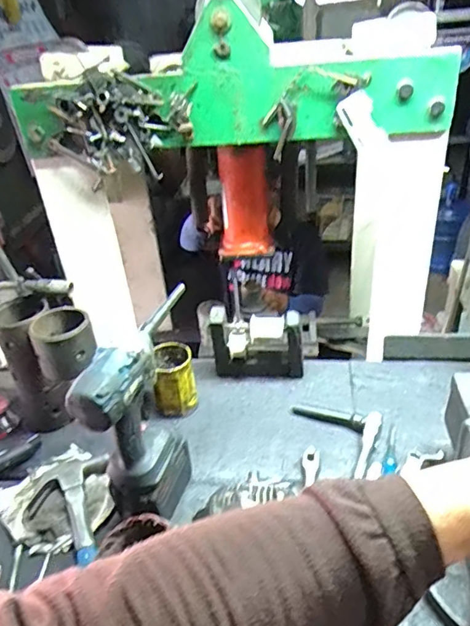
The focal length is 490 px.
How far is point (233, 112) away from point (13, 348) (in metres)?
0.526

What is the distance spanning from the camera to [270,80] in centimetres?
78.7

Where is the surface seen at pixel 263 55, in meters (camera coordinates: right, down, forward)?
(0.045, -0.404, 0.771)

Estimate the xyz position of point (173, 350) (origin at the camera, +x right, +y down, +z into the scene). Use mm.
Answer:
(-105, 64, 849)

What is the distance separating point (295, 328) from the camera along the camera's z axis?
0.840 meters

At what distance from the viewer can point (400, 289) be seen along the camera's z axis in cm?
100.6

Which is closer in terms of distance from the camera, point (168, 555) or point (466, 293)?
point (168, 555)

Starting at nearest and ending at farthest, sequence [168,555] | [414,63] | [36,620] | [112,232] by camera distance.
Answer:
[36,620]
[168,555]
[414,63]
[112,232]

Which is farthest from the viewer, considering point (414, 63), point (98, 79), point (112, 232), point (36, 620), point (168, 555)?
point (112, 232)

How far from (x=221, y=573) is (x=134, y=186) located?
3.239 ft

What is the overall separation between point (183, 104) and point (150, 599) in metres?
0.768

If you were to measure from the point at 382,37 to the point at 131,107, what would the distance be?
453 mm

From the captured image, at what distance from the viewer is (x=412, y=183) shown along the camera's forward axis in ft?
2.900

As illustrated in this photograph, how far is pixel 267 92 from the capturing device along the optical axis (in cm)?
79.9

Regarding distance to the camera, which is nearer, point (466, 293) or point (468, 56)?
point (466, 293)

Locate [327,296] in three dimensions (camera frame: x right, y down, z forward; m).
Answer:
(0.309, -0.056, 1.643)

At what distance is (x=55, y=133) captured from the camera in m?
0.893

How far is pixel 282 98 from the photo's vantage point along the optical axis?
798mm

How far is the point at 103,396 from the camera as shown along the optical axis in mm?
523

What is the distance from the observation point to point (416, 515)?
0.261m

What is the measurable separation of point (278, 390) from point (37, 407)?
1.354ft

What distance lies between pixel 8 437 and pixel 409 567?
0.755 meters

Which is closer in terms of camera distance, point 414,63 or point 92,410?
point 92,410
